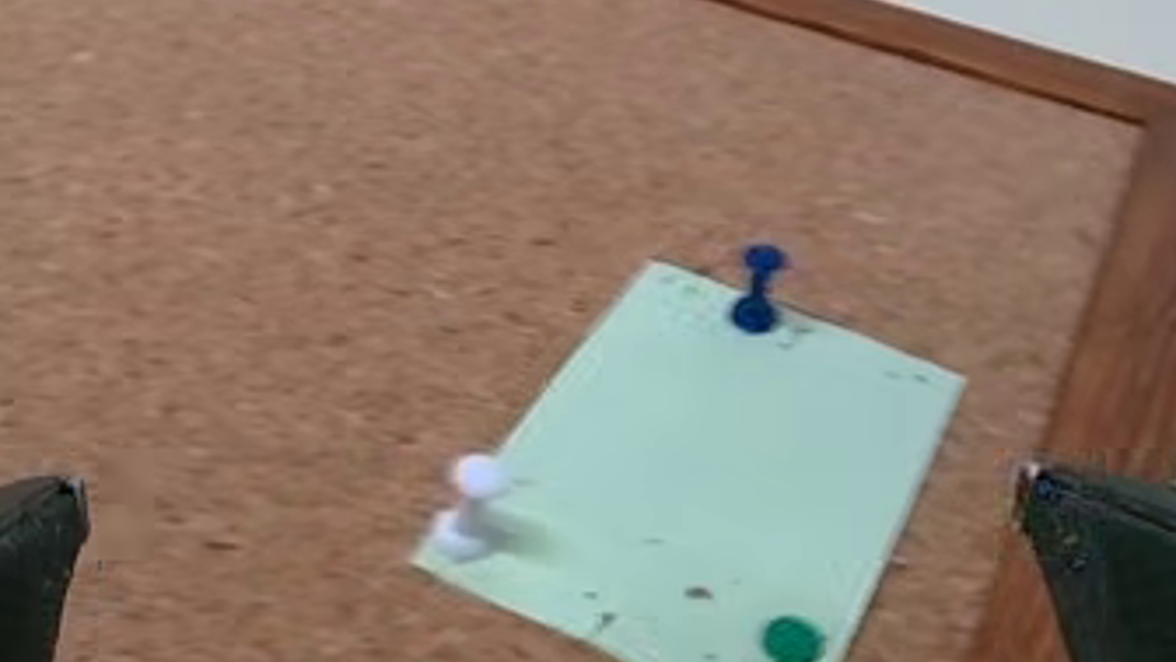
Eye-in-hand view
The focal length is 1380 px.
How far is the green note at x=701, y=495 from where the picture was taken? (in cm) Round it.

Depth: 18 cm.

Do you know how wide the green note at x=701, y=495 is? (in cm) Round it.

About 5 cm.

